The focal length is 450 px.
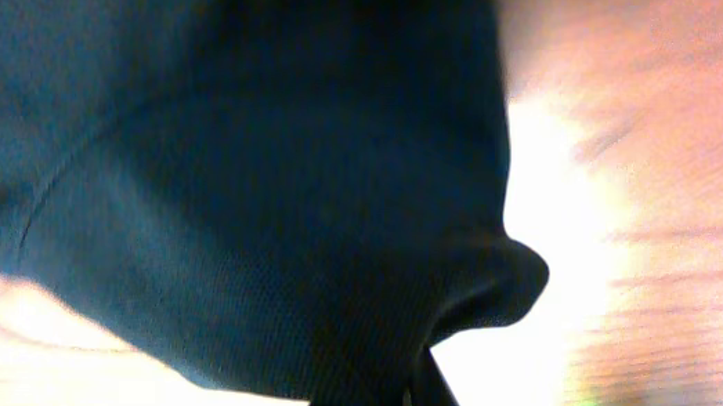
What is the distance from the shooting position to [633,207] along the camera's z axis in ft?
0.60

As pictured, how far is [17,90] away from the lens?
218mm

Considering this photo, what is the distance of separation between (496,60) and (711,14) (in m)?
0.07

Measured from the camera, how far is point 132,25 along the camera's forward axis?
0.19m

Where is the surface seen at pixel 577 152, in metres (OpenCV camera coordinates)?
(0.088, -0.021, 0.178)

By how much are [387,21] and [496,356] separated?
170 millimetres

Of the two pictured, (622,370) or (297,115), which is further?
(622,370)

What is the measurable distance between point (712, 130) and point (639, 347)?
106mm

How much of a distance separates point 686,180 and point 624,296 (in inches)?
2.31

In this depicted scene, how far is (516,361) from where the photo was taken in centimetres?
22.6

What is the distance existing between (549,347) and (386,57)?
0.16 metres

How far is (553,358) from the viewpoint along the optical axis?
22.0 cm

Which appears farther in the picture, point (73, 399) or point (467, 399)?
point (73, 399)

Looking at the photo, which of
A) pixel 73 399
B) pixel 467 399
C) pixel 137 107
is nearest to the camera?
pixel 137 107

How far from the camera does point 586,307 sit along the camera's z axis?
20.5 cm

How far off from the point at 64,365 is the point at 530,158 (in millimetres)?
323

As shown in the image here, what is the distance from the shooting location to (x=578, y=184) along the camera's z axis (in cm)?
18.3

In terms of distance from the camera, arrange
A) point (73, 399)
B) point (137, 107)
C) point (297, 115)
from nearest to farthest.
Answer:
point (297, 115) → point (137, 107) → point (73, 399)

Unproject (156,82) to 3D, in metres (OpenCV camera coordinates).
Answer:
(-0.088, -0.052, 0.197)

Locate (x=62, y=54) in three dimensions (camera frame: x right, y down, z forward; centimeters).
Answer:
(-13.4, -6.7, 20.6)

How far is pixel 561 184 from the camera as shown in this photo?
0.606 feet

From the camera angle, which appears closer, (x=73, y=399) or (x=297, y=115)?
(x=297, y=115)

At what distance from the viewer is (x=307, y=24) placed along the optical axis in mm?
174
